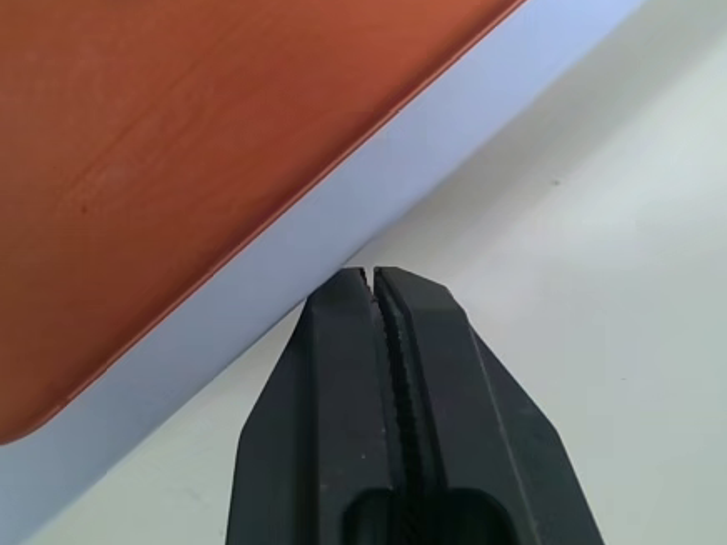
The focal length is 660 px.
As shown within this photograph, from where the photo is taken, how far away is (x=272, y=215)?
8.9 centimetres

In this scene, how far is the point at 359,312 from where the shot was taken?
0.079 m

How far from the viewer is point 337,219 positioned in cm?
8.5

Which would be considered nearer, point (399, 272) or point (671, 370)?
point (399, 272)

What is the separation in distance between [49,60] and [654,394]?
12.1 cm

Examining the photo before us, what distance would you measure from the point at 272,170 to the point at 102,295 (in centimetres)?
3.1

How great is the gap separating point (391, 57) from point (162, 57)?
3.4 centimetres

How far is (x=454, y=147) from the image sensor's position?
8.7 centimetres

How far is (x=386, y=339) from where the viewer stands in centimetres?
8.0

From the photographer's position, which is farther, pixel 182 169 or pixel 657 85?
pixel 657 85

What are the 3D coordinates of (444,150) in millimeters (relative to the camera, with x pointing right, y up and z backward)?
(10, 16, -87)

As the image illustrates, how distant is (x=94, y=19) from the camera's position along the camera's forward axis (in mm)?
94

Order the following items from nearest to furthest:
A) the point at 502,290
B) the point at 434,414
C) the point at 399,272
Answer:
the point at 434,414 → the point at 399,272 → the point at 502,290

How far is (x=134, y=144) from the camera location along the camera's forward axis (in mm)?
94

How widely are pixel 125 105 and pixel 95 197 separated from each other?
1.4 centimetres

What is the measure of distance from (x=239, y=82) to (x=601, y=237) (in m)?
0.075

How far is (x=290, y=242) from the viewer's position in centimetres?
8.4

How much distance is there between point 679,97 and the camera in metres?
0.131

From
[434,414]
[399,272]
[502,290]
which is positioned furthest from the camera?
[502,290]

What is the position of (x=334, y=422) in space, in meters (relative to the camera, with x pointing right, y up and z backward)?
(-0.003, -0.014, -0.064)

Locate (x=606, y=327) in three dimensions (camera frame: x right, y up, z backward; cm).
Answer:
(4.6, -1.0, -12.9)

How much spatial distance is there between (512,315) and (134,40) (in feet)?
0.268
